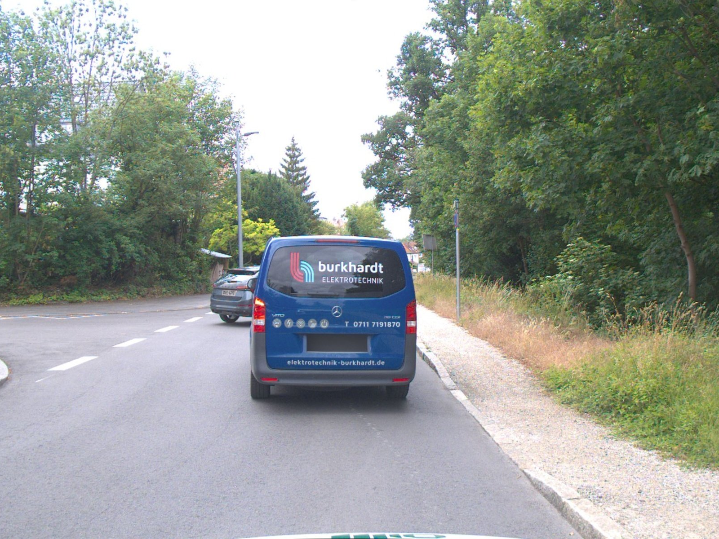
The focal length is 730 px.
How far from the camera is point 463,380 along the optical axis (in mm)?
9906

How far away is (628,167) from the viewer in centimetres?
1240

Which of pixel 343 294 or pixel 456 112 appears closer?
pixel 343 294

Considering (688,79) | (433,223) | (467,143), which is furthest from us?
(433,223)

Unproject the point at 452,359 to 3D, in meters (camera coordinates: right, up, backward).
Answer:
(1.46, -1.35, -11.39)

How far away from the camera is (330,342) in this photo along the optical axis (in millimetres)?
7664

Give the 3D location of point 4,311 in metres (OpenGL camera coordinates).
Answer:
(-11.49, -1.29, -23.33)

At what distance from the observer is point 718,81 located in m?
11.8

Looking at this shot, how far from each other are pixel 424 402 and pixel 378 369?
3.06 ft

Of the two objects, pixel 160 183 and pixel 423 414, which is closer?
pixel 423 414

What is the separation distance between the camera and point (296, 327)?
7594 millimetres

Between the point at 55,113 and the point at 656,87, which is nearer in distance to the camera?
the point at 656,87

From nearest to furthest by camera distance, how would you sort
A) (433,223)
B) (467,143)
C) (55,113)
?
(467,143) < (55,113) < (433,223)

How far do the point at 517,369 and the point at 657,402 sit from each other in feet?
12.2

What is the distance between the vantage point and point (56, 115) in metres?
24.4

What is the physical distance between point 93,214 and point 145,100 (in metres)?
4.55

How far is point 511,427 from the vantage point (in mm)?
7071

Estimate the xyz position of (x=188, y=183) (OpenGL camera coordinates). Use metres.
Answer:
(-7.09, 3.42, -30.04)

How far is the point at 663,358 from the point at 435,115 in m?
20.7

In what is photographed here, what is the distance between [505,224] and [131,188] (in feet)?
53.0

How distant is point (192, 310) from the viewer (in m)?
24.7

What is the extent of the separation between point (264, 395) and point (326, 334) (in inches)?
47.4

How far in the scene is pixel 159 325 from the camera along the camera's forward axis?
18324mm
